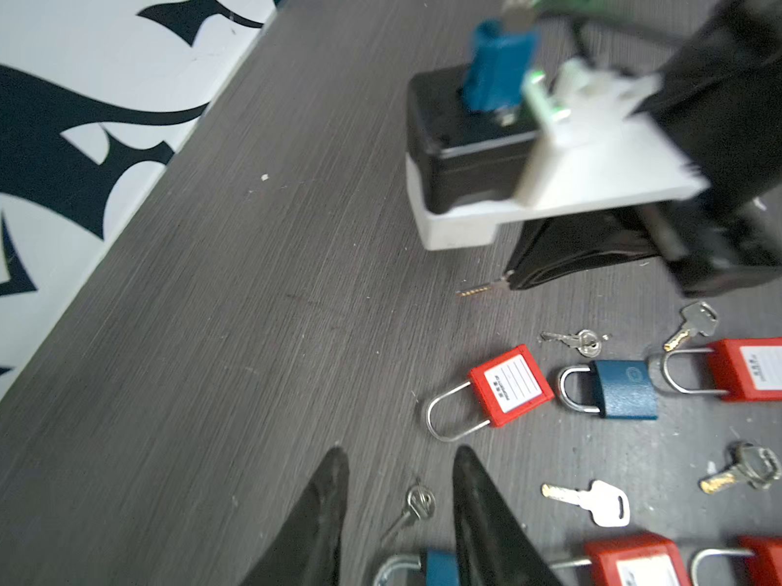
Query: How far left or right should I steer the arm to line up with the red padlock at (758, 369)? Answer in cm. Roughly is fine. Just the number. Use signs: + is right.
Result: +25
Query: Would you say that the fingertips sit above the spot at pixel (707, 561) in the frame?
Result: yes
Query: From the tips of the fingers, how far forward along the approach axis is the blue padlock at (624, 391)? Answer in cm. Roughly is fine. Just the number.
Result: 11
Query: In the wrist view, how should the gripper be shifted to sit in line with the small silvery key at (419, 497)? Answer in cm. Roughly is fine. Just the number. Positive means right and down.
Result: +2, +13
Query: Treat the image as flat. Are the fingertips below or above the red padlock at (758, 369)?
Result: below
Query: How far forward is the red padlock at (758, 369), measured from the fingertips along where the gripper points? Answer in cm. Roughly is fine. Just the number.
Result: 11
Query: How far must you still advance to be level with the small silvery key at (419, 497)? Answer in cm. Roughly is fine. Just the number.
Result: 7
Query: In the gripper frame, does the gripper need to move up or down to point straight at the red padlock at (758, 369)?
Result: down
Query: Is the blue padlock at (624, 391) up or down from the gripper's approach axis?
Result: down
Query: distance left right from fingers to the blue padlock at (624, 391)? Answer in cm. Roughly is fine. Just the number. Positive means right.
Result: +16
